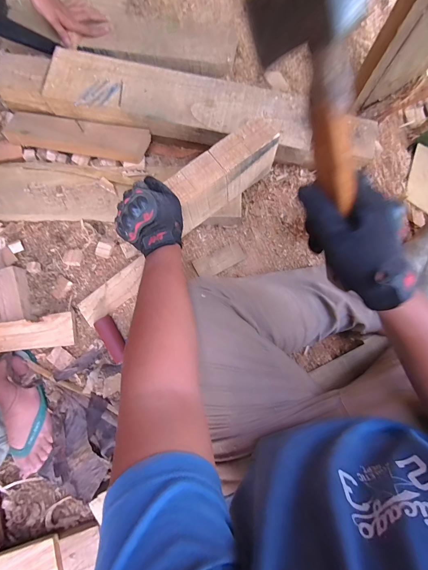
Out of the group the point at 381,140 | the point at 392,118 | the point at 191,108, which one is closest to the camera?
the point at 191,108

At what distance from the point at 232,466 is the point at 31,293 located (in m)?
0.555

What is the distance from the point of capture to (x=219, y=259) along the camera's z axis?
63.4 cm

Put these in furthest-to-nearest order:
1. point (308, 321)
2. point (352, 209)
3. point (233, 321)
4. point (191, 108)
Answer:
point (191, 108)
point (308, 321)
point (233, 321)
point (352, 209)

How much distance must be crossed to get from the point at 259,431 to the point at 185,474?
222 millimetres

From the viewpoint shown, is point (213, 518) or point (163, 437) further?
point (163, 437)

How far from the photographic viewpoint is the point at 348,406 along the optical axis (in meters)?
0.454

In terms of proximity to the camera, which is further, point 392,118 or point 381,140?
point 392,118

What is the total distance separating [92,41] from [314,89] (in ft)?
2.402

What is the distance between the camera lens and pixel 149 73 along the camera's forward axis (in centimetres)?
59.5

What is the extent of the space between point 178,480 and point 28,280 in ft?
1.983

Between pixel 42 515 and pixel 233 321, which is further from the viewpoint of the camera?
pixel 42 515

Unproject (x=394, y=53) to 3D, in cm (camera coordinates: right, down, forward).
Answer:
(32.5, -41.6, 51.1)

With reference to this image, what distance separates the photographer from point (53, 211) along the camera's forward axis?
2.055ft

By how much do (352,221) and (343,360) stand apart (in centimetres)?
42.3

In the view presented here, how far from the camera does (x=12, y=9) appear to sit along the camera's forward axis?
0.708 meters

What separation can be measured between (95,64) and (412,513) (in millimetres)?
854

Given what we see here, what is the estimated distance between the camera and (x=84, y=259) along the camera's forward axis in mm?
652

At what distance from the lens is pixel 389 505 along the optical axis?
0.244m

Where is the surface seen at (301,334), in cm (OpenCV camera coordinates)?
(15.7, 9.0, 51.4)

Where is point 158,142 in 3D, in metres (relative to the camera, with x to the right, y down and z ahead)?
(-0.133, -0.343, 0.679)

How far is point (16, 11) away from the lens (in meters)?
0.706

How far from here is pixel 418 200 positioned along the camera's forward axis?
0.701m
